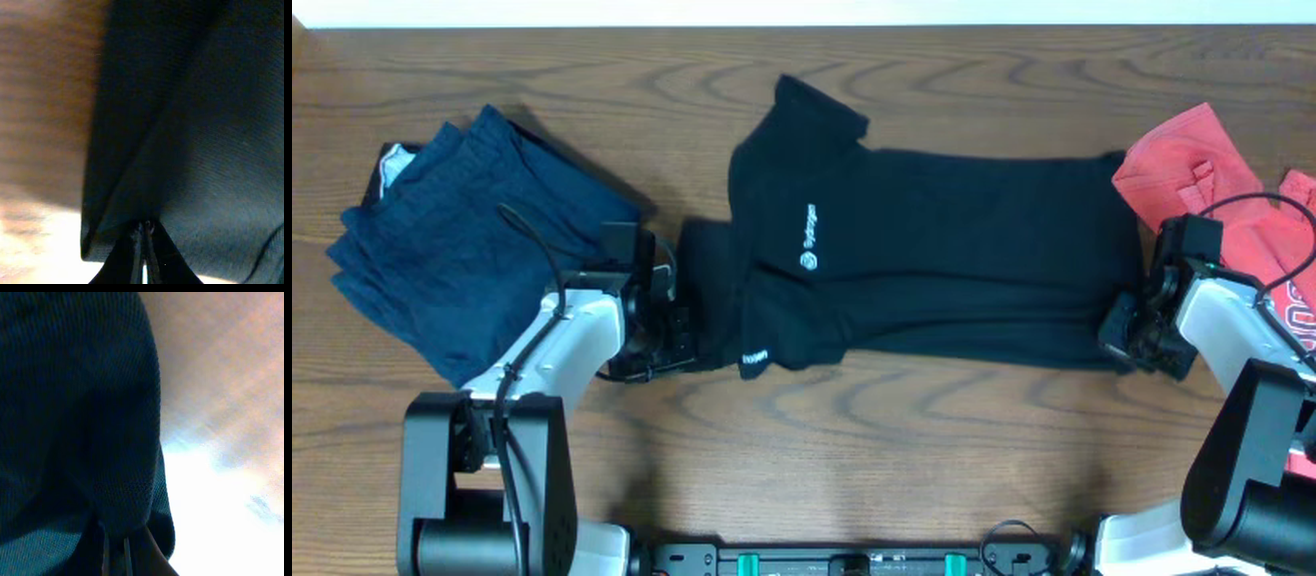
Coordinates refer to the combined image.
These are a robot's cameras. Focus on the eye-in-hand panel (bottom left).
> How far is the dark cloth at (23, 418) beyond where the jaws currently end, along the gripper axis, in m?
0.012 m.
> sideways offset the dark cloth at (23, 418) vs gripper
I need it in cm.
Left 3.2 cm.
